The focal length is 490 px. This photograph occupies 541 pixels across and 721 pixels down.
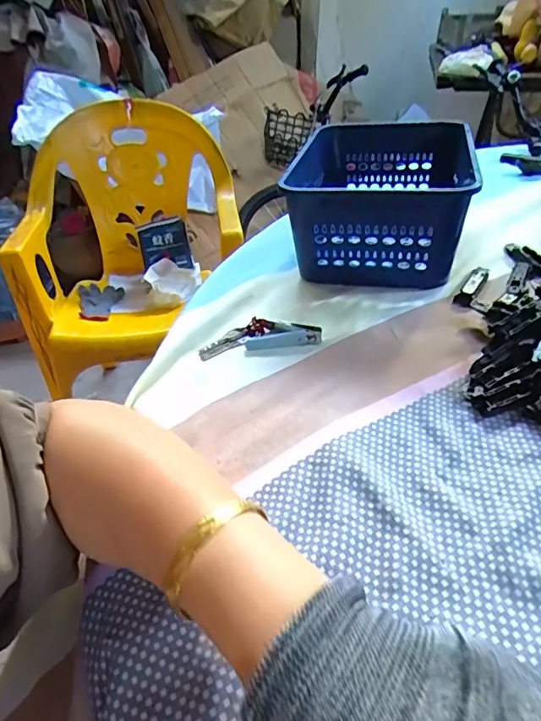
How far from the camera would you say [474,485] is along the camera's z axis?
299 mm

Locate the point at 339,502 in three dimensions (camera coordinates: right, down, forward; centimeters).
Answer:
(4.0, 8.2, 28.5)

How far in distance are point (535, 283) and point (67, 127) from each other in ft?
4.40

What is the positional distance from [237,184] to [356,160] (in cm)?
162.3

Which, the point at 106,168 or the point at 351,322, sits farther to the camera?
the point at 106,168

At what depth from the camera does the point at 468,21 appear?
6.279ft

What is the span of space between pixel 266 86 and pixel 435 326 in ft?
7.71

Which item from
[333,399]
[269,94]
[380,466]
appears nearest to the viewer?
[380,466]

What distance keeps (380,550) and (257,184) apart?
209.4 centimetres

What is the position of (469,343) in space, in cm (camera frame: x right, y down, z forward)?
(16.4, -1.4, 40.5)

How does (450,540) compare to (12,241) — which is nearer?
(450,540)

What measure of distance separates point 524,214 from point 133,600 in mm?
590

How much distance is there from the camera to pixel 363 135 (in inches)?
24.16

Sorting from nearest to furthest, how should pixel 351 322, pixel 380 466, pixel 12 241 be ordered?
pixel 380 466
pixel 351 322
pixel 12 241

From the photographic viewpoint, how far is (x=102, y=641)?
9.59 inches

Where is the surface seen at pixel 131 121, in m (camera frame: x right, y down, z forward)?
(-0.398, -0.685, 1.407)

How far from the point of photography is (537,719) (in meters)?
0.14

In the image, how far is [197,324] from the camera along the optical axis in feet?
1.47

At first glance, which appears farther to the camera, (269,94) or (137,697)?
(269,94)

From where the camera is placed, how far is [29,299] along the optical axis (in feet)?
4.09

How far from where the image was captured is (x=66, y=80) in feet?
6.82

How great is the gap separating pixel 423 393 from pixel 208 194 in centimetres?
201.2

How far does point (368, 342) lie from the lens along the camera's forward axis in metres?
0.41
